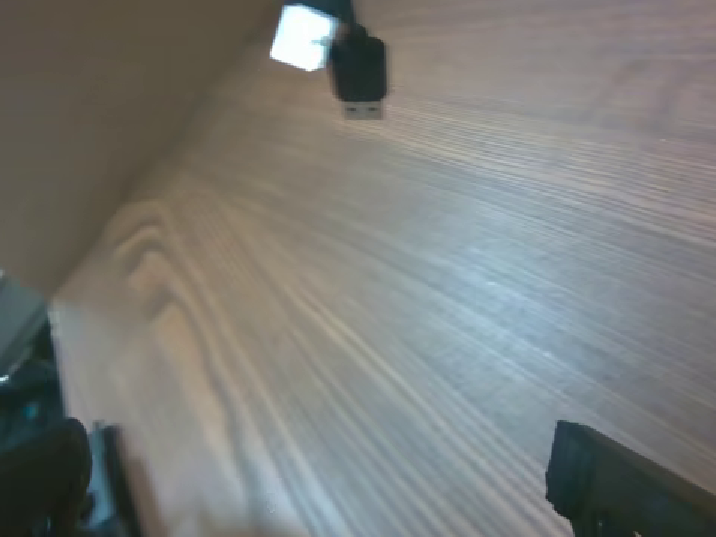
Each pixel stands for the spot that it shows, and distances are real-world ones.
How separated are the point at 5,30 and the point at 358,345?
2.075 ft

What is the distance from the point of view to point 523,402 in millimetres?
239

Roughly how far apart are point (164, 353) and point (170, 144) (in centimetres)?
41.0

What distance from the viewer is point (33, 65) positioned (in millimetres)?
616

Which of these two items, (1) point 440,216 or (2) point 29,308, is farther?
(2) point 29,308

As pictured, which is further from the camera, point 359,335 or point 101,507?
point 101,507

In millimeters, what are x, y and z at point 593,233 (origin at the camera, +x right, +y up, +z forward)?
(122, 18, 261)

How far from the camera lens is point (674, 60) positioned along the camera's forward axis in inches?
11.15

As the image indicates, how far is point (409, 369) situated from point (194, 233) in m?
0.348

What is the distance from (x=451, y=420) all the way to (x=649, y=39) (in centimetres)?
25.4

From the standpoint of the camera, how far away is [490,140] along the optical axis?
1.112 ft

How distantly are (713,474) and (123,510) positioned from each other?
373mm

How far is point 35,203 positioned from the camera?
2.214ft

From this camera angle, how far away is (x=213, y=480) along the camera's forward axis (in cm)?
33.7

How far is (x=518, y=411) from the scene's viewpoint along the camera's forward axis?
0.784 feet

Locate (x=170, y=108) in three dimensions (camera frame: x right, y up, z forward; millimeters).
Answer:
(-291, 247, 733)

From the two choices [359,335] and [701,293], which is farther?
[359,335]

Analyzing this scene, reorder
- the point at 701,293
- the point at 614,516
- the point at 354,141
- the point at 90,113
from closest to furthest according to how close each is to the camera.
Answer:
the point at 614,516
the point at 701,293
the point at 354,141
the point at 90,113

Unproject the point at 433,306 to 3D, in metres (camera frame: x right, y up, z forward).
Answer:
(0.045, -0.023, 0.299)

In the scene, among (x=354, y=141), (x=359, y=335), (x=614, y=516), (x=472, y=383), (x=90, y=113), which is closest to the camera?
(x=614, y=516)

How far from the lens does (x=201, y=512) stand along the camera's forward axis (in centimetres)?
32.9

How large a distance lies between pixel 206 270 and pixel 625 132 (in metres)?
0.373

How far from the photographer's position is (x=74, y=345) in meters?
0.594
